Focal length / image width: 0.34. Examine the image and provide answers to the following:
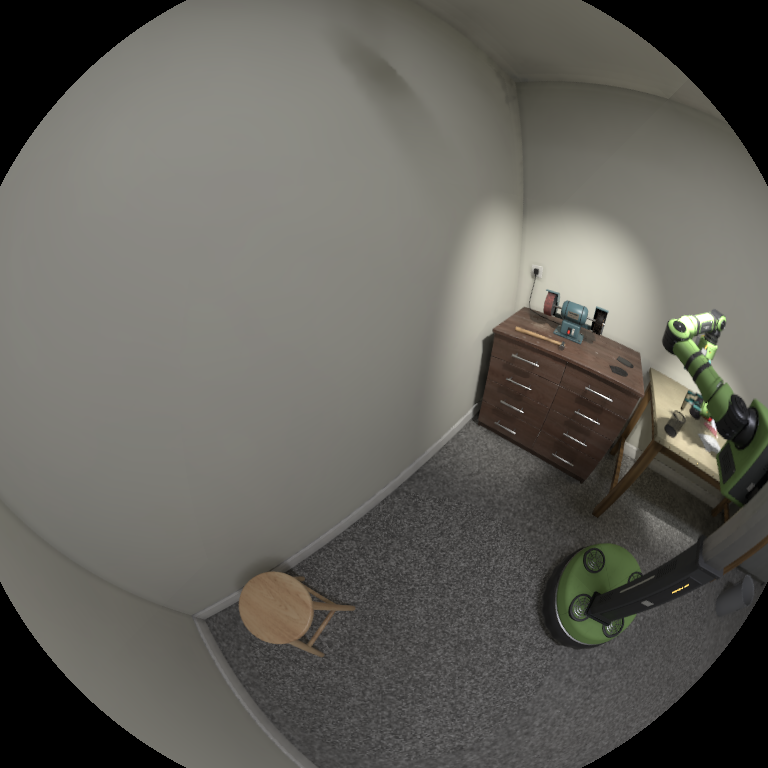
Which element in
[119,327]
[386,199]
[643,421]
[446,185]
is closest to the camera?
[119,327]

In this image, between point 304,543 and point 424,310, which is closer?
point 424,310

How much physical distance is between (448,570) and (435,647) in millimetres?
423

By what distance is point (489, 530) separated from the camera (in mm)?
1208

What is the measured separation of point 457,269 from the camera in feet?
3.49

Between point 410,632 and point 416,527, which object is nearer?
point 410,632

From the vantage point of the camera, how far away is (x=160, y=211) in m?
0.30

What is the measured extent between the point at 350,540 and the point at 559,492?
132.1 centimetres

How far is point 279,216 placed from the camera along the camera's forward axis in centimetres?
49.5

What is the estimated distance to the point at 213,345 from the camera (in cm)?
52.1

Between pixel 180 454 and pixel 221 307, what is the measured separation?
1.346 feet

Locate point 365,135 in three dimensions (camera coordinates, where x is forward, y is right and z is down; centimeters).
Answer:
(50.6, -5.3, -71.6)

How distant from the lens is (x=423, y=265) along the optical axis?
0.91 m

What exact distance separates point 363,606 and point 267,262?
1.43m

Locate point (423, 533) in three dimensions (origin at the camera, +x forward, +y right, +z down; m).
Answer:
(1.249, 0.215, 0.815)

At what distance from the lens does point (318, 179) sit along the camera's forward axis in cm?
50.6

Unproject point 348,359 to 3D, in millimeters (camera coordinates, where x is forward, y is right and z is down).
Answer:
(847, -117, -80)

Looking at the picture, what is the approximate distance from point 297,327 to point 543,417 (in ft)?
4.73

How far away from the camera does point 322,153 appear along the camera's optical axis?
0.47 m

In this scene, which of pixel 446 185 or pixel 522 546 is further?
pixel 522 546

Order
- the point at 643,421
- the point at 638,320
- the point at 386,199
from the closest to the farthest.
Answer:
the point at 386,199
the point at 638,320
the point at 643,421

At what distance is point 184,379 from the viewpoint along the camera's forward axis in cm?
49.3

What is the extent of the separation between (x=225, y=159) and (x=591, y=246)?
6.059 feet
